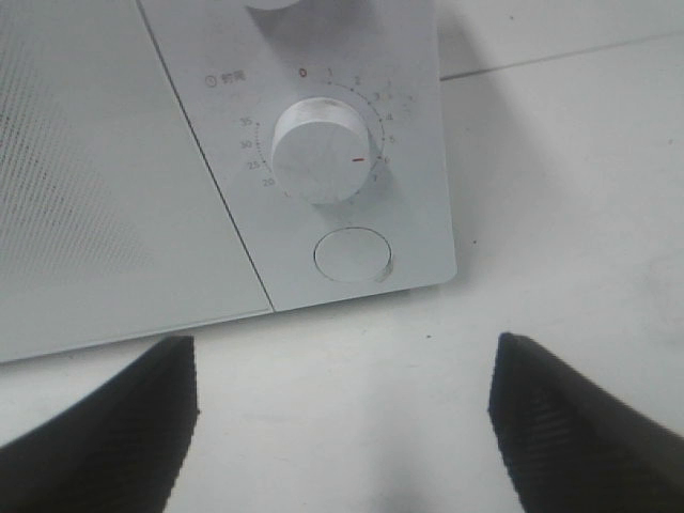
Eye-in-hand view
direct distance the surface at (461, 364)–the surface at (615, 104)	247 mm
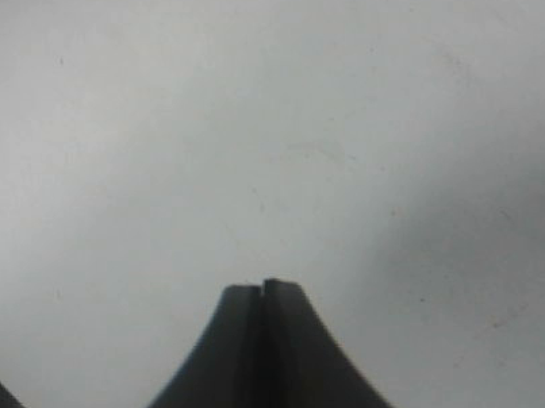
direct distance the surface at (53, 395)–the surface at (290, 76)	166 mm
